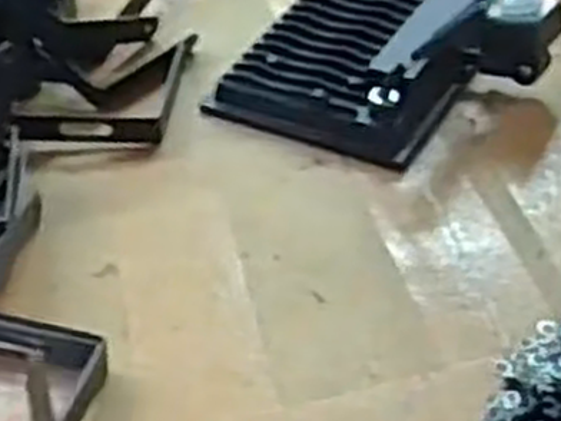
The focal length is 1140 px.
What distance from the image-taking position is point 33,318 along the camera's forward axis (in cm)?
56.3

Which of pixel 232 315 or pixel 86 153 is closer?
pixel 232 315

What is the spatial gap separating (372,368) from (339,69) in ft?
0.648

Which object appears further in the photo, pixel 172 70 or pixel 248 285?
pixel 172 70

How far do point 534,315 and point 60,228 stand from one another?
248mm

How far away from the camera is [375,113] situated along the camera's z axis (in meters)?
0.625

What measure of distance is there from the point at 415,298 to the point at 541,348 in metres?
0.066

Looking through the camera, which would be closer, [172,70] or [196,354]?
[196,354]

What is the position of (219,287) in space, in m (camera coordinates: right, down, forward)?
(-0.030, 0.038, 0.566)

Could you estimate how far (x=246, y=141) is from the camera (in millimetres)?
650

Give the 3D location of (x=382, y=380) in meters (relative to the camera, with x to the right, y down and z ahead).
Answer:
(0.046, 0.076, 0.515)

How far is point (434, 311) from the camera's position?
54.3 cm

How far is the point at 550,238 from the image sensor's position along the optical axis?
572mm

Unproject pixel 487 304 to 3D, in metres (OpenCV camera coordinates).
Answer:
(0.098, 0.044, 0.542)

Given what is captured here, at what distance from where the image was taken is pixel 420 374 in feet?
1.690

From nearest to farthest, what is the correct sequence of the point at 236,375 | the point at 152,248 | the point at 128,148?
1. the point at 236,375
2. the point at 152,248
3. the point at 128,148

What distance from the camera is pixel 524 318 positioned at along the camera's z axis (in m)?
0.533

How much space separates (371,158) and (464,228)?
0.072 meters

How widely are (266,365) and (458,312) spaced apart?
94mm

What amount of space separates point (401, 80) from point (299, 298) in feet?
0.449

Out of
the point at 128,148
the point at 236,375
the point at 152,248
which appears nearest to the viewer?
the point at 236,375

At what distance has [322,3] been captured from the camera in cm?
70.6

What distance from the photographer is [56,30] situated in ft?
2.279
